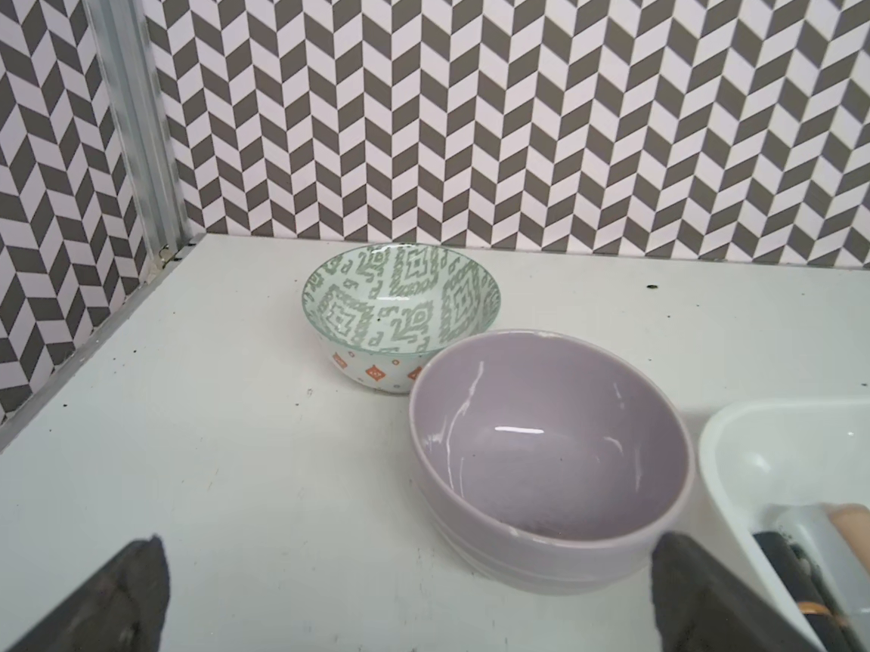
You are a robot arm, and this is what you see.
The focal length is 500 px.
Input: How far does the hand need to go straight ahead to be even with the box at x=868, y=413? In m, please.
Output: About 0.108 m.
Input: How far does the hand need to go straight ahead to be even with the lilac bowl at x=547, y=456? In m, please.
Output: About 0.136 m.
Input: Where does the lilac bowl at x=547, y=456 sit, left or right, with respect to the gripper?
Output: Right.
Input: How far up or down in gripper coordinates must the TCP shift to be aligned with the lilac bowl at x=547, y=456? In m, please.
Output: Down 0.121 m.
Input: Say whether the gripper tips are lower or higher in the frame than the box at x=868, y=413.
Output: Lower.
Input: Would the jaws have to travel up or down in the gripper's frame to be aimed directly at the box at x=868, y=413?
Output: Down.
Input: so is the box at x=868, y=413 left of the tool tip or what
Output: No.
